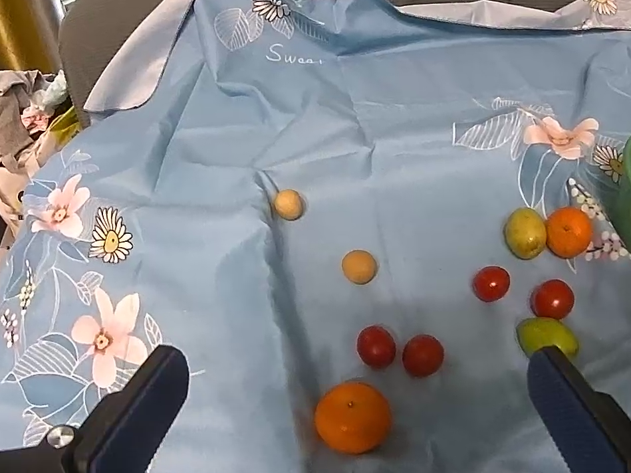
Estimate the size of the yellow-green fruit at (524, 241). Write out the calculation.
Actual size ≈ 4.3 cm
Edges: (524, 207), (524, 260)
Size in the image = 260 − 207 = 53 px
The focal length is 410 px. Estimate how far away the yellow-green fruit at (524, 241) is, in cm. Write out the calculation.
Distance = focal length × actual size / size in the image = 410 × 4.3 / 53 = 33.3 cm
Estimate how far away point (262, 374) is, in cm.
25.6
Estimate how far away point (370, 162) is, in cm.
38.6
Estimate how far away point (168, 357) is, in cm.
9.6
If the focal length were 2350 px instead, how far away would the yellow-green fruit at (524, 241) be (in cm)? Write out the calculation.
Distance = focal length × actual size / size in the image = 2350 × 4.3 / 53 = 190.7 cm
